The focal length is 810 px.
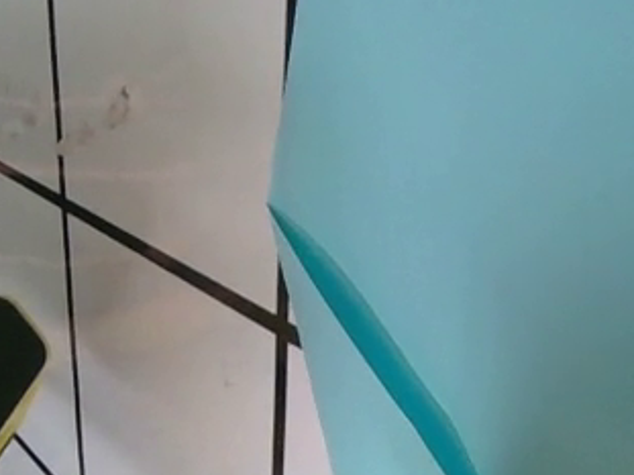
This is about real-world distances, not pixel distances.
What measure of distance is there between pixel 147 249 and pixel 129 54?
4.3 cm

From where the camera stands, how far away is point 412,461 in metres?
0.119

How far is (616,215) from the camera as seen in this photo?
85mm

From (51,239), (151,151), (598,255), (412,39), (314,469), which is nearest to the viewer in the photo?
(598,255)

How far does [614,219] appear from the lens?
8.6cm

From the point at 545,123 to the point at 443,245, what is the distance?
0.080ft

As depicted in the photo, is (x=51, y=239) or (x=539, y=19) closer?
(x=539, y=19)

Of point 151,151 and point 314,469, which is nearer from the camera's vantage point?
point 314,469

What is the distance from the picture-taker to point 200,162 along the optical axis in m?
0.166

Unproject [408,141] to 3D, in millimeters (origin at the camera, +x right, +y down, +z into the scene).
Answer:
(13, -13, 114)

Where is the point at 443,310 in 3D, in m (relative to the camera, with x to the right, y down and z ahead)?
(0.018, 0.010, 0.112)

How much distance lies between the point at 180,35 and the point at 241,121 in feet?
0.083

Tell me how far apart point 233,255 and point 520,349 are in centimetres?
7.6

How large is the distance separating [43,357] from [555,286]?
0.106 meters

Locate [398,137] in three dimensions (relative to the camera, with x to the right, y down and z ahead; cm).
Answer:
(1.2, -1.4, 11.5)

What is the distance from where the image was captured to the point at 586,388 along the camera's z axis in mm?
91

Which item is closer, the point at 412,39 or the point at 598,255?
the point at 598,255

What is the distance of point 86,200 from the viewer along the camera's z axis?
0.700ft

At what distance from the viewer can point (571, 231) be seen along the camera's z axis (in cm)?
9.1

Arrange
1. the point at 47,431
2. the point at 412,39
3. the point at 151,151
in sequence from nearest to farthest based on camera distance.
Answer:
1. the point at 412,39
2. the point at 151,151
3. the point at 47,431

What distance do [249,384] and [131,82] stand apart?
7.1 centimetres

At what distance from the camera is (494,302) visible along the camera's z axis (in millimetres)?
103

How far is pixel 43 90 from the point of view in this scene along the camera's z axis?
0.735 feet
